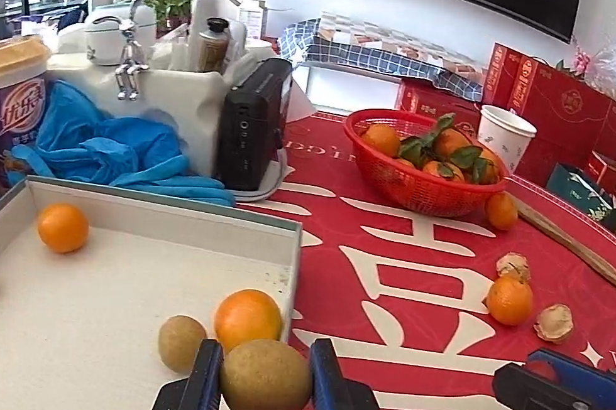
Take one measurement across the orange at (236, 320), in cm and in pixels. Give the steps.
Physical size ≈ 3.3 cm
Edges: (213, 326), (279, 310)
Size in the image = √((279 − 213)² + (326 − 310)²) = 68 px
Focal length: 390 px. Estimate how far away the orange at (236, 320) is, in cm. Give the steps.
Distance from the camera = focal length × physical size / size in the image = 390 × 3.3 / 68 = 18.9 cm
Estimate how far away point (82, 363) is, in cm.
18.0
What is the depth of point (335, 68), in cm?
141.5
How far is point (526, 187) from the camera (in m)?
0.420
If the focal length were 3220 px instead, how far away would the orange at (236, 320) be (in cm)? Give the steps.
Distance from the camera = focal length × physical size / size in the image = 3220 × 3.3 / 68 = 156.3 cm
